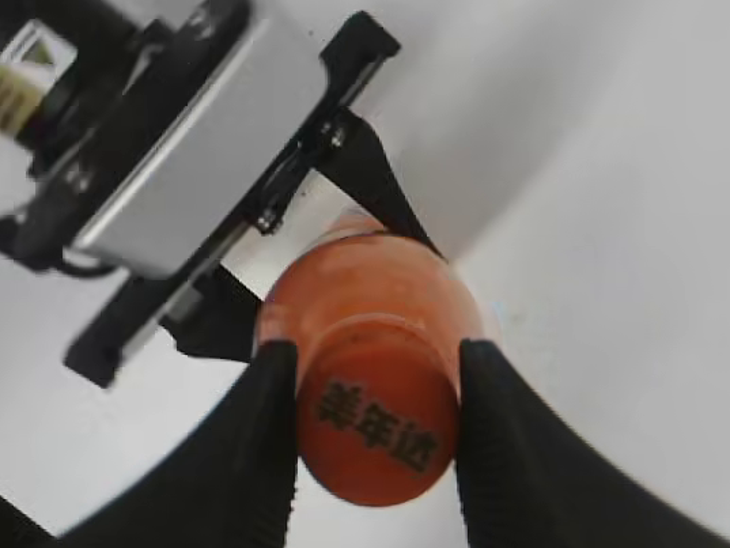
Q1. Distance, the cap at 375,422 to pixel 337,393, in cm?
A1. 0.8 cm

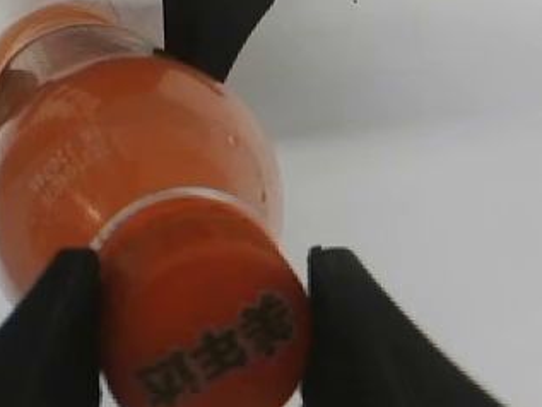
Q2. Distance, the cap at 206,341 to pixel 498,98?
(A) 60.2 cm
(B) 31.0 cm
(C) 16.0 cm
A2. B

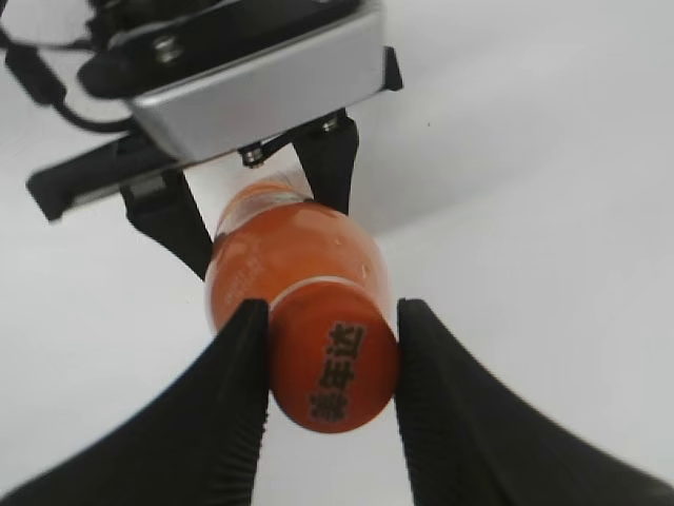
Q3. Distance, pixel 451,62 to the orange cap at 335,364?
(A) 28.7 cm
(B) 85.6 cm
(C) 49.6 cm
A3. A

